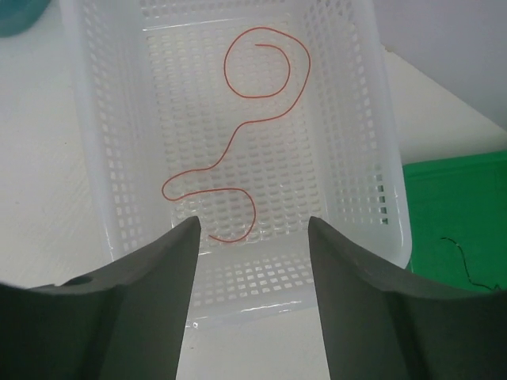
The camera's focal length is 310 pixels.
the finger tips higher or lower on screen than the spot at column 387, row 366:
higher
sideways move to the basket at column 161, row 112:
10.9 cm left
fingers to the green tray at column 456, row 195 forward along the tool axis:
17.3 cm
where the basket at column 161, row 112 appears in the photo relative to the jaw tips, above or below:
above
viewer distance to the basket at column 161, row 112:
35.5 cm
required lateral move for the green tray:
right
